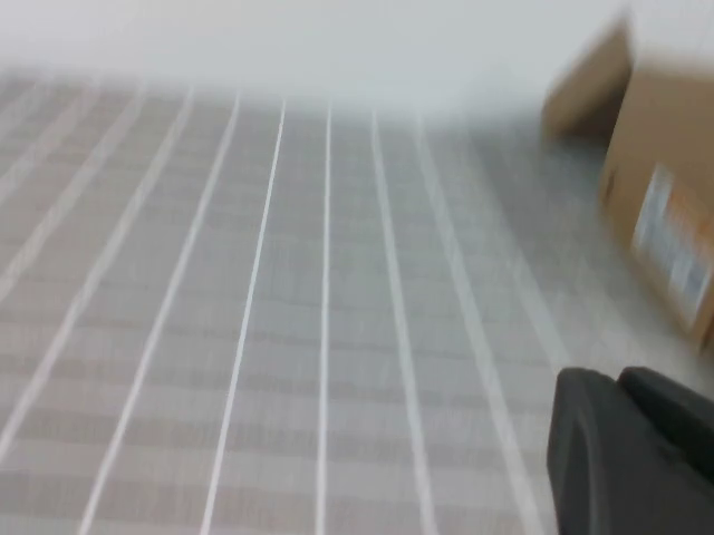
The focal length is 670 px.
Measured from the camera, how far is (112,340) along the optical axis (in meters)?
0.379

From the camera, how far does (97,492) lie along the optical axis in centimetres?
29.4

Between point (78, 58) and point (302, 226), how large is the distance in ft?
1.278

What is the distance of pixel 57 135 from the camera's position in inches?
23.93

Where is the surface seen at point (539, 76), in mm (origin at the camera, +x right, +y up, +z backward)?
(200, 215, -728)

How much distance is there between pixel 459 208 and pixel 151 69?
38.8cm

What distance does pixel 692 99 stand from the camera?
45.2cm

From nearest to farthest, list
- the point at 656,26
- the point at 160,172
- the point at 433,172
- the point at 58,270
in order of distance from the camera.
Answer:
the point at 58,270 → the point at 160,172 → the point at 433,172 → the point at 656,26

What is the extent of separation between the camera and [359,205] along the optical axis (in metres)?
0.556

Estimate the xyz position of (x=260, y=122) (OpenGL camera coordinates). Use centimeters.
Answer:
(-9.5, 15.9, -69.5)

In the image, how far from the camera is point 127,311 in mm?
403

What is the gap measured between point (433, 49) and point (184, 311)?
445 mm

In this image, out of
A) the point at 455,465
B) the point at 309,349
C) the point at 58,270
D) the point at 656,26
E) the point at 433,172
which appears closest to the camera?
the point at 455,465

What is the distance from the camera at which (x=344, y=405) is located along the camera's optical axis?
355 millimetres

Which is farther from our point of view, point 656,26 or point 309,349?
point 656,26

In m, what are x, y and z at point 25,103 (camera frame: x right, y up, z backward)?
(-0.320, 0.170, -0.664)

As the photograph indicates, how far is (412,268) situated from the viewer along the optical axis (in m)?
0.481

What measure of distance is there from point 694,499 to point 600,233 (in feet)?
1.718

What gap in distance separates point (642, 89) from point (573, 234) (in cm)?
12.1

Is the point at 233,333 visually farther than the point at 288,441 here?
Yes

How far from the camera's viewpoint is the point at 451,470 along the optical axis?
32.6 cm

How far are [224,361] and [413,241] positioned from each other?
7.76 inches

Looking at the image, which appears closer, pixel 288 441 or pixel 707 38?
pixel 288 441
